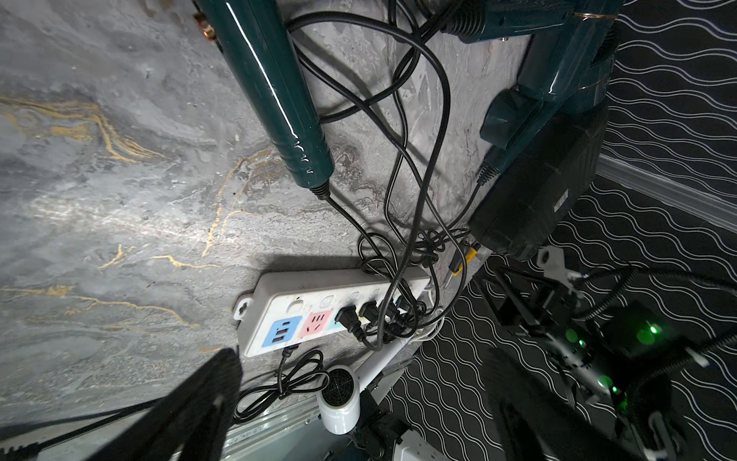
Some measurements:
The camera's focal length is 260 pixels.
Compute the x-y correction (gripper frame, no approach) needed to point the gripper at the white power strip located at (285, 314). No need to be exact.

Left: 74 millimeters / down: 100 millimeters

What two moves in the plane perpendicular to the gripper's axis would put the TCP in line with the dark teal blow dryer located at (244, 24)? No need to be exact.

Left: 50 millimeters / up: 107 millimeters

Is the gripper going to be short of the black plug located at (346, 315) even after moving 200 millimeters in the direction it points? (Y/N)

N

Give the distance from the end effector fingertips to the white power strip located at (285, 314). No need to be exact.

172 millimeters

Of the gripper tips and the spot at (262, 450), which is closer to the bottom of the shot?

The spot at (262, 450)

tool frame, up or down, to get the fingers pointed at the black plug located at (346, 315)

Down

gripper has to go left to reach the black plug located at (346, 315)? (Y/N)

Y

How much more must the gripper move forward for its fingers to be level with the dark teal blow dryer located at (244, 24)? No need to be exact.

69 millimeters

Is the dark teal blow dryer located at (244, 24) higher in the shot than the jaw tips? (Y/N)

Y

